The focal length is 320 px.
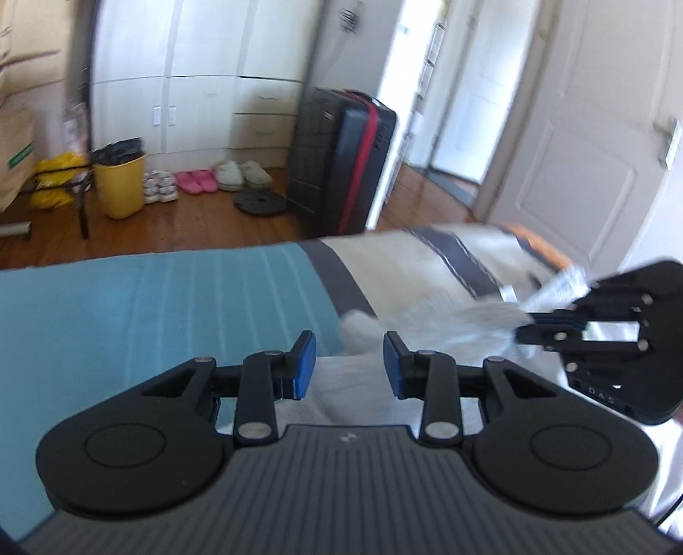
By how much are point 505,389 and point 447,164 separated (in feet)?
8.923

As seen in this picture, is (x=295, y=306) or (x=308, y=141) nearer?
(x=295, y=306)

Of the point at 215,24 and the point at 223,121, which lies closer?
the point at 215,24

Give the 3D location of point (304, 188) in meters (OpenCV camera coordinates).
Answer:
(-0.145, -0.302, 1.076)

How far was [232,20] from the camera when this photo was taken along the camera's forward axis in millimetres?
1029

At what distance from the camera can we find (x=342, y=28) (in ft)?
3.738

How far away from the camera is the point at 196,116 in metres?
1.239

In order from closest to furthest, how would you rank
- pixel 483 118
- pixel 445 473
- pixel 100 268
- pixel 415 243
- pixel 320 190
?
1. pixel 445 473
2. pixel 100 268
3. pixel 415 243
4. pixel 320 190
5. pixel 483 118

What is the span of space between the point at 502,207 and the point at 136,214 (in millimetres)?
1773

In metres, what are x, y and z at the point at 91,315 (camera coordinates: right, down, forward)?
(-0.208, 0.033, 0.198)

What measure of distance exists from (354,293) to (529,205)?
1.511m

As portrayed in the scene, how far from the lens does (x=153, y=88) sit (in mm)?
1031

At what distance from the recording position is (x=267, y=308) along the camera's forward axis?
0.260 meters

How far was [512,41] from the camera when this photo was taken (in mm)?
1748

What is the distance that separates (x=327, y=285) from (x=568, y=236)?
1.433 metres

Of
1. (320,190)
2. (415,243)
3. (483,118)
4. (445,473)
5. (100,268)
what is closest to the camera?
(445,473)

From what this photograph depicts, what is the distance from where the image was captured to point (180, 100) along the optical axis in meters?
1.144

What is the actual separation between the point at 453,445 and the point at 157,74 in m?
1.556

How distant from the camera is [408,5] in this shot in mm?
812

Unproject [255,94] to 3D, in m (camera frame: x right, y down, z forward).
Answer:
(-0.444, -0.885, 1.347)

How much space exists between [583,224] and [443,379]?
1.536m

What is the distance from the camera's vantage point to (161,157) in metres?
1.248

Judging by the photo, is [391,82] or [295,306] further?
[391,82]
